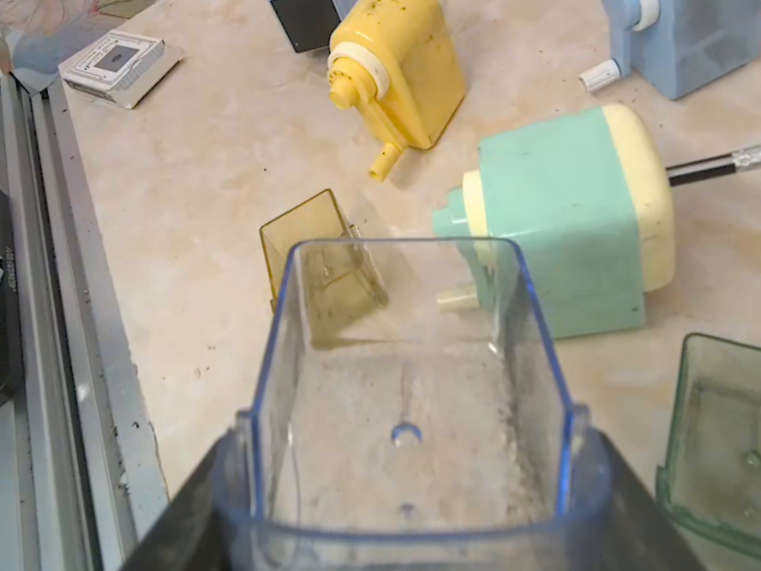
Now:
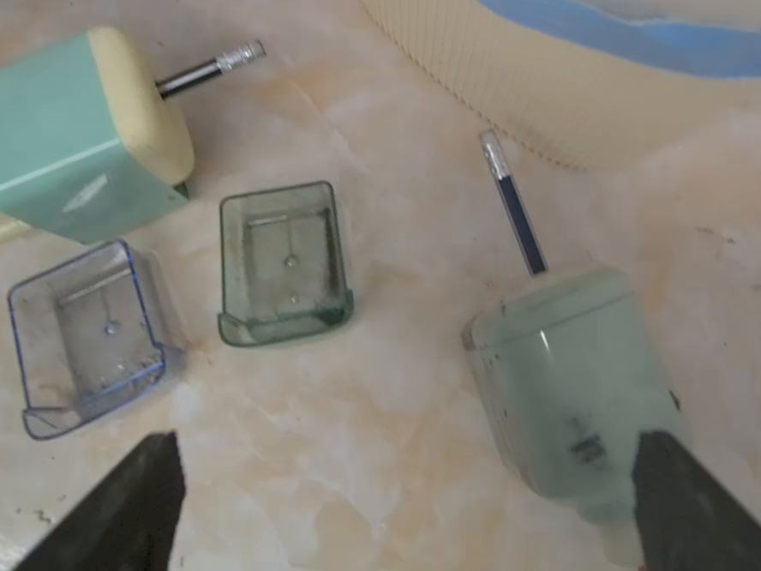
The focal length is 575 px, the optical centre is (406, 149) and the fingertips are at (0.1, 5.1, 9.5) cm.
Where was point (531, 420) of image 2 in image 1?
out of view
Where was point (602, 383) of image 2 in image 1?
out of view
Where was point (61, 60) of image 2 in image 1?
[575, 126]
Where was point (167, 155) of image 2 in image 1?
[663, 246]
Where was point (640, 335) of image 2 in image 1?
out of view
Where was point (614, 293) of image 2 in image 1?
out of view
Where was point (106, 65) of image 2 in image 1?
[621, 135]
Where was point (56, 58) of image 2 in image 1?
[569, 124]
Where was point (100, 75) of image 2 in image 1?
[615, 143]
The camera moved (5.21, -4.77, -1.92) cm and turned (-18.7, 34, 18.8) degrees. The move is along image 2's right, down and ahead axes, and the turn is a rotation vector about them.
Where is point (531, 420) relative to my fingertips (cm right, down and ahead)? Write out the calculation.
Match in image 1: out of view, so can't triangulate
Depth by eye ≈ 18.5 cm
Right of the camera ≈ 4.1 cm
Down from the camera ≈ 8.1 cm
Offset = (right, down, depth) - fingertips = (4.1, 8.1, 18.5) - (0.1, 5.1, 9.5) = (4.0, 3.0, 9.0) cm
Between the fingers? no
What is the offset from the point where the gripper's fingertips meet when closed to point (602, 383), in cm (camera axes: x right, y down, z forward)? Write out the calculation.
Match in image 1: out of view, so can't triangulate
Depth by eye ≈ 18.2 cm
Right of the camera ≈ 6.2 cm
Down from the camera ≈ 6.9 cm
Offset = (right, down, depth) - fingertips = (6.2, 6.9, 18.2) - (0.1, 5.1, 9.5) = (6.1, 1.8, 8.7) cm
Between the fingers? no
